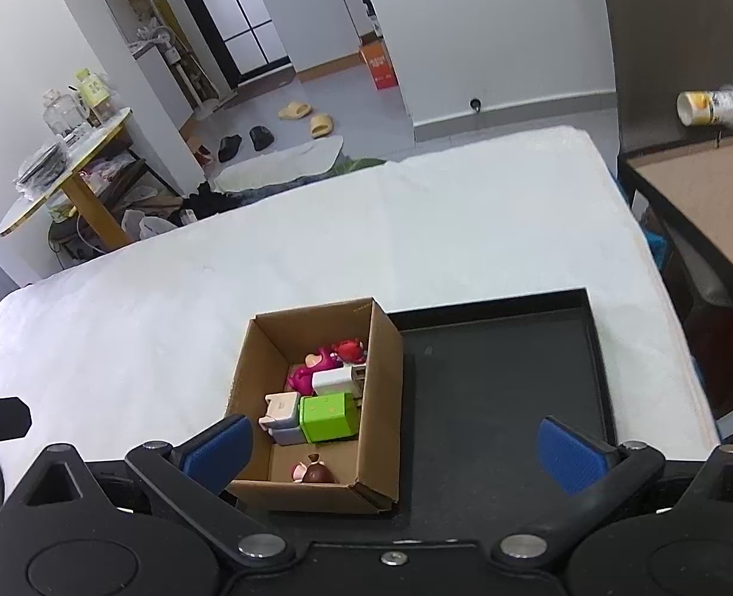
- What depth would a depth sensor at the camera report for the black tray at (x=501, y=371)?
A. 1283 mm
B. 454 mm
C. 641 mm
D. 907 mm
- B
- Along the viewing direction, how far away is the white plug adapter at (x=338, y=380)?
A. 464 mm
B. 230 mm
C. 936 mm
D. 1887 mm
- A
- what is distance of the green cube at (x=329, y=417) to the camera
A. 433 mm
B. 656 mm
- A
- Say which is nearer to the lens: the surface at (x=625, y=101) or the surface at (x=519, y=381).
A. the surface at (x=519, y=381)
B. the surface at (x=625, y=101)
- A
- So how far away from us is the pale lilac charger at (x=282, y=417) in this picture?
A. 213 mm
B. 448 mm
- B
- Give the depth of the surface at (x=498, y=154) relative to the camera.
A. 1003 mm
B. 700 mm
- B
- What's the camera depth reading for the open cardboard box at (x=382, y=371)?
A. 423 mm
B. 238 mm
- A
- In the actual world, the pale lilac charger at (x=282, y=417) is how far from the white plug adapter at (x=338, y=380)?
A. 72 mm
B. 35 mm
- A
